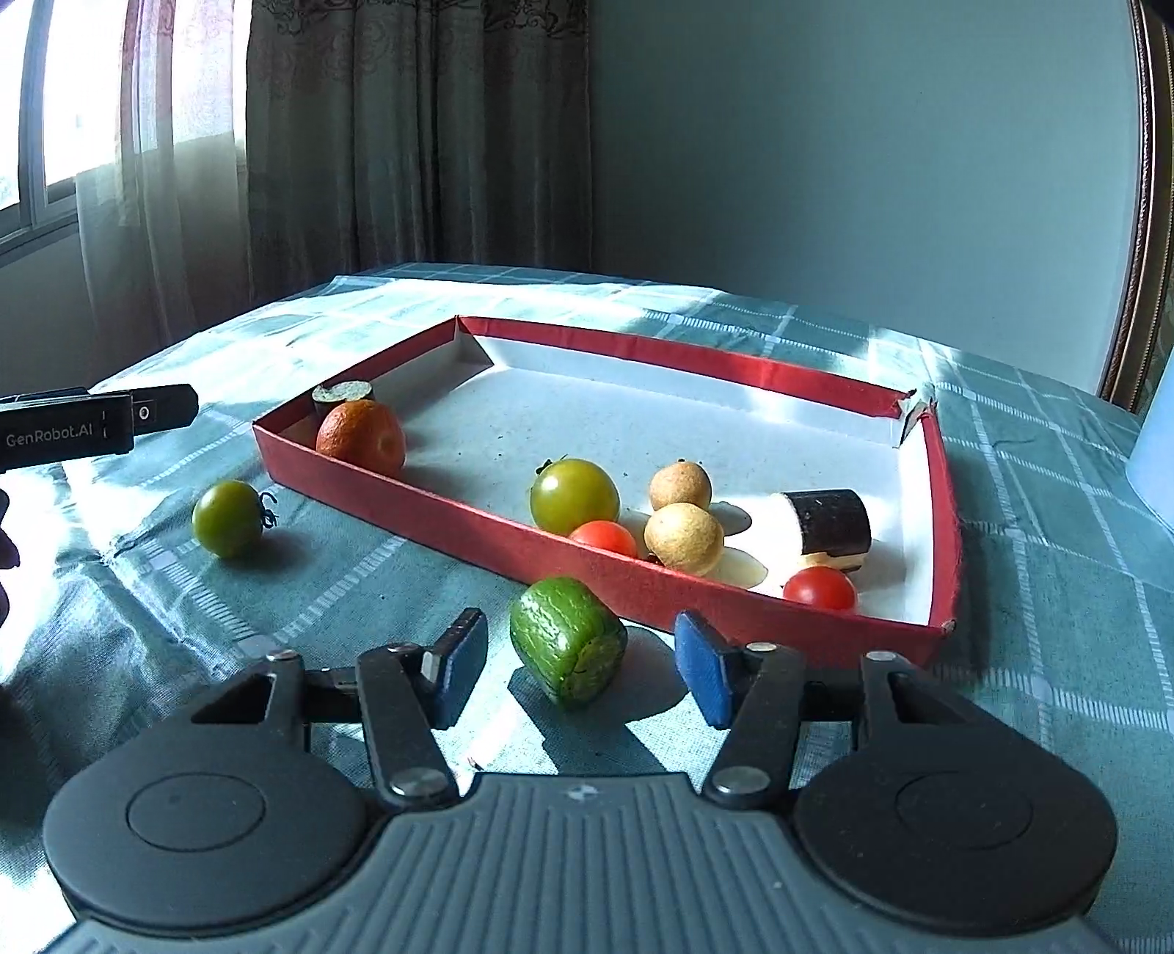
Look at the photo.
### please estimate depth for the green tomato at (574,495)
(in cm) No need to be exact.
Approx. 21 cm

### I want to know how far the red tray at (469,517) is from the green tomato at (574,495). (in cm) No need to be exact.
Approx. 4 cm

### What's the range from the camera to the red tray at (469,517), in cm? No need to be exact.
Approx. 19 cm

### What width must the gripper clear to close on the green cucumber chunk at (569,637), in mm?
Approx. 30 mm

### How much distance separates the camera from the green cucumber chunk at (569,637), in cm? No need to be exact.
Approx. 15 cm

